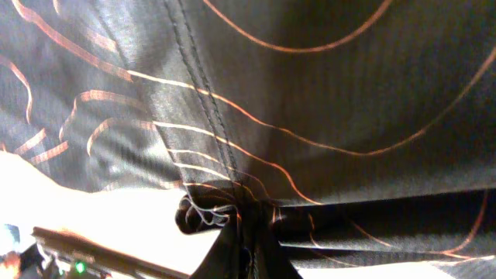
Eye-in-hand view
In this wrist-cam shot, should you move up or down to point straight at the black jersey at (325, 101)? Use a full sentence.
Per the wrist feed, pointing the jaws at the black jersey at (325, 101) needs a move up.

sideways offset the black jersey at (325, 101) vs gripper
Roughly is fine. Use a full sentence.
The side offset from the fingertips to the black jersey at (325, 101) works out to 2 cm to the right.

